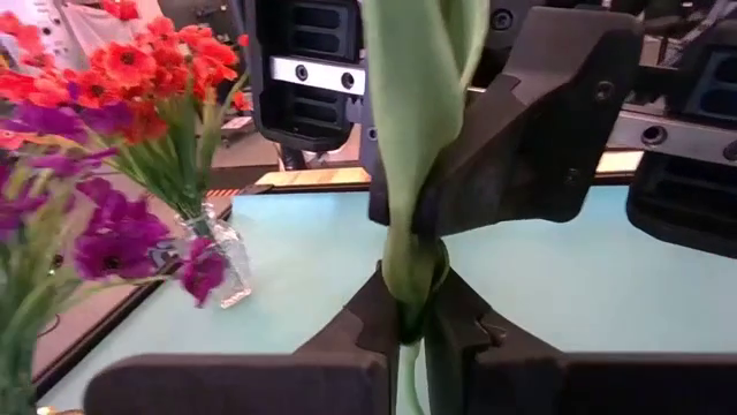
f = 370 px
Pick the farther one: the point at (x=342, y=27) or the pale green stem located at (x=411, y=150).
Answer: The point at (x=342, y=27)
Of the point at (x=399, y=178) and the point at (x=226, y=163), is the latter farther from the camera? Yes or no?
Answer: Yes
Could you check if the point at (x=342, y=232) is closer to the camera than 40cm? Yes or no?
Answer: No
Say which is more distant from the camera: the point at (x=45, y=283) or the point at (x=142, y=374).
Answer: The point at (x=45, y=283)
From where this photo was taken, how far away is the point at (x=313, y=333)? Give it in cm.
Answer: 41.2cm
